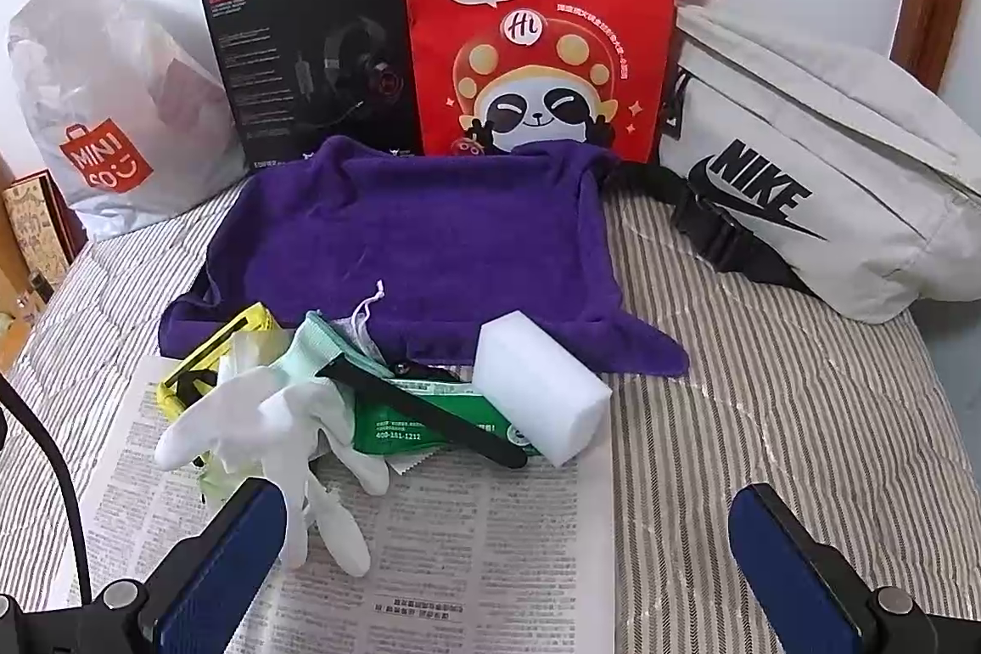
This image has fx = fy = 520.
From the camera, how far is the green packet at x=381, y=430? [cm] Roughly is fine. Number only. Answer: 30
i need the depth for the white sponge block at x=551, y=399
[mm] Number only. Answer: 280
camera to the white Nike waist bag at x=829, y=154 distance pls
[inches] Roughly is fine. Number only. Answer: 13
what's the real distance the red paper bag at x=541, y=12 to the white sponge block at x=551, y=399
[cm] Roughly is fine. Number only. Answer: 33
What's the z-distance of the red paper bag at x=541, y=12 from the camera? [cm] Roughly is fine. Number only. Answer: 38
